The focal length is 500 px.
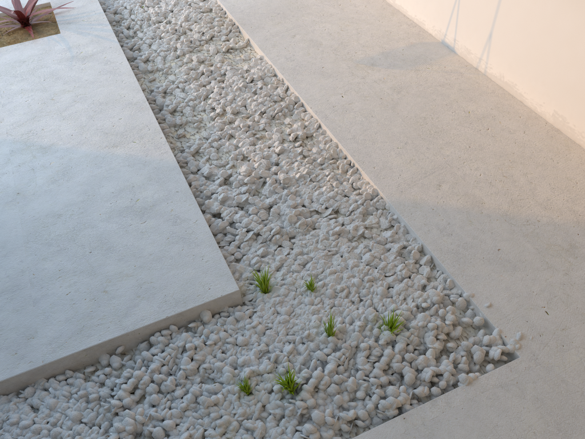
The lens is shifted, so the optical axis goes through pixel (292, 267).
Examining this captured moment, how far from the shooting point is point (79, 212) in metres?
2.35

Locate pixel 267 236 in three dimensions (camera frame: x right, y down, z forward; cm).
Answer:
(-12, -14, 229)

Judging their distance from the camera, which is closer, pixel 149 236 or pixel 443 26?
pixel 149 236

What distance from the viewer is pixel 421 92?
2.94 metres

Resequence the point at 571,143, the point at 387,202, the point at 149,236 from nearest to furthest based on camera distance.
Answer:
the point at 149,236 → the point at 387,202 → the point at 571,143

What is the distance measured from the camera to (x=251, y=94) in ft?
9.95

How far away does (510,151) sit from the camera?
2580 mm

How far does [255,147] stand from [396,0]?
5.89 ft

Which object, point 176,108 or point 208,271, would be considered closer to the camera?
point 208,271

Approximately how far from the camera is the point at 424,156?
258 cm

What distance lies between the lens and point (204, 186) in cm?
250

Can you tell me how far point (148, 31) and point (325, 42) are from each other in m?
1.29

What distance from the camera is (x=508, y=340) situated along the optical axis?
190cm

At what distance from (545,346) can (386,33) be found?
243cm

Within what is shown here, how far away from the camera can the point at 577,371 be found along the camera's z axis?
181cm

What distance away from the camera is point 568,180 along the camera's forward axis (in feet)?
7.96

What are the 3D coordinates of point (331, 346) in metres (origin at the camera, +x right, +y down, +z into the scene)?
(0.15, 0.30, 1.91)

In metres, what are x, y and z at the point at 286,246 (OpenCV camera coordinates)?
(-0.03, -0.10, 2.27)

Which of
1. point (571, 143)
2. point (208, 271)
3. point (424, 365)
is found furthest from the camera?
point (571, 143)

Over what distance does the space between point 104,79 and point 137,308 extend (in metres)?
1.77

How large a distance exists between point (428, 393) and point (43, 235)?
1.77m

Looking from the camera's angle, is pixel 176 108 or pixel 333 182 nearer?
pixel 333 182

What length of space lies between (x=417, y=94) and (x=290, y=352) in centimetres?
183
